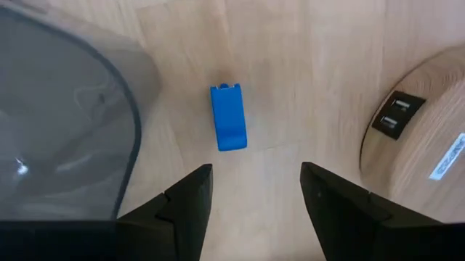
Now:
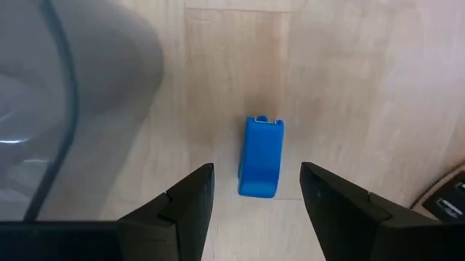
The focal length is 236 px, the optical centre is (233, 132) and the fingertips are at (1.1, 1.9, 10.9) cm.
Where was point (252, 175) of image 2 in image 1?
[226, 134]
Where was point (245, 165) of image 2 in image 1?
[217, 127]
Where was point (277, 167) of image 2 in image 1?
[243, 122]
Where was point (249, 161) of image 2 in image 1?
[220, 123]
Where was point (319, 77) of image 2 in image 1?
[261, 40]
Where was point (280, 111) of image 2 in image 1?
[235, 76]
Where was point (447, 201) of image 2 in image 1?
[387, 117]
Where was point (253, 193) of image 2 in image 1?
[229, 147]
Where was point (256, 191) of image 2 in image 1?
[232, 145]
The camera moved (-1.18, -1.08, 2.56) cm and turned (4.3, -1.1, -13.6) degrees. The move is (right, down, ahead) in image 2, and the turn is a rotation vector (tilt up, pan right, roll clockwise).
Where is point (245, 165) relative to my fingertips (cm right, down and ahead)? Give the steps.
Same point in image 1: (217, 127)
Lens distortion: small
Without the rotation = (217, 127) rotated by (-4.3, 1.1, 13.6) degrees = (221, 141)
Disparity in x = 221 - 245 = -24 px
Pixels from centre = 221 - 233 = -12 px
Depth = (focal length · move right - pixels from centre · move ahead) / disparity = (236 · (-1.18) - (-12) · 2.56) / (-24) = (-278.48 - (-30.72)) / (-24) = -247.76 / (-24) = 10.3 cm
Right of the camera = (x - centre x) · depth / focal length = (245 - 233) · 10.3 / 236 = 0.5 cm
Down from the camera = (y - centre y) · depth / focal length = (165 - 132) · 10.3 / 236 = 1.4 cm
Offset = (right, down, depth) - fingertips = (0.5, 1.4, 10.3) - (1.1, 1.9, 10.9) = (-0.6, -0.5, -0.6) cm
Between the fingers? yes
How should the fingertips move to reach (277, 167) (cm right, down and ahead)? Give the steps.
Same point in image 1: (243, 122)
Lens distortion: small
Without the rotation = (243, 122) rotated by (-4.3, 1.1, 13.6) degrees = (247, 143)
Disparity in x = 247 - 277 = -30 px
Pixels from centre = 247 - 233 = 14 px
Depth = (focal length · move right - pixels from centre · move ahead) / disparity = (236 · (-1.18) - 14 · 2.56) / (-30) = (-278.48 - 35.84) / (-30) = -314.32 / (-30) = 10.5 cm
Right of the camera = (x - centre x) · depth / focal length = (277 - 233) · 10.5 / 236 = 2.0 cm
Down from the camera = (y - centre y) · depth / focal length = (167 - 132) · 10.5 / 236 = 1.6 cm
Offset = (right, down, depth) - fingertips = (2.0, 1.6, 10.5) - (1.1, 1.9, 10.9) = (0.9, -0.3, -0.4) cm
Between the fingers? yes
